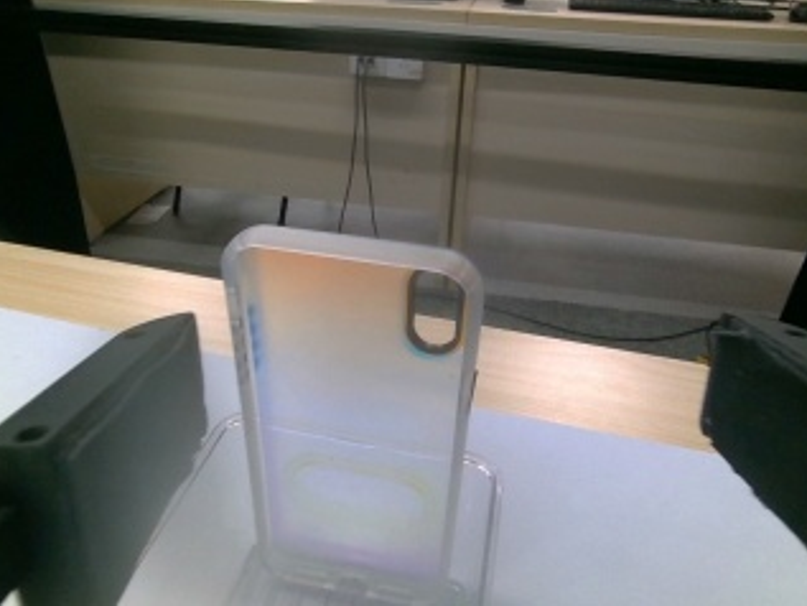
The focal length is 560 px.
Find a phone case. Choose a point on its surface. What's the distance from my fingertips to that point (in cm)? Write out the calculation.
Where the fingertips would meet: pixel (447, 331), depth ≈ 11.2 cm
Phone case: pixel (355, 383), depth ≈ 17.4 cm
Ahead = object depth - fingertip depth = 17.4 - 11.2 = 6.2 cm
Right of the fingertips ≈ -2.4 cm
Down from the fingertips ≈ 2.0 cm
Total distance = sqrt(ahead^2 + right^2 + down^2) = sqrt(6.2^2 + (-2.4)^2 + 2.0^2) = 6.9 cm
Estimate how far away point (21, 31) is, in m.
1.04
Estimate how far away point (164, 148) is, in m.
1.52
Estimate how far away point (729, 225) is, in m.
1.33
